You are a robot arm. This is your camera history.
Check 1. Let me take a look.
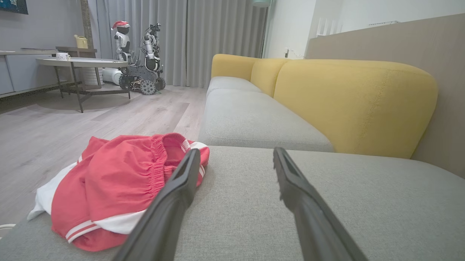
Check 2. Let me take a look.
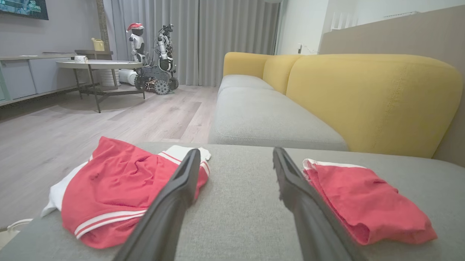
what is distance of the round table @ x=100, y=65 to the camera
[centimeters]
174 cm
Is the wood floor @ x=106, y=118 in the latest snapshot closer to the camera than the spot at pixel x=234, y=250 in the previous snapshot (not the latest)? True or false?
false
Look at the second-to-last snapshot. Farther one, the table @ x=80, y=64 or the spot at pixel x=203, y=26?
the spot at pixel x=203, y=26
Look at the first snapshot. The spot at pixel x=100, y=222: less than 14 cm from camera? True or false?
false
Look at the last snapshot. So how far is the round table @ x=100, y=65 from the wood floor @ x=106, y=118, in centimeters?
52 cm
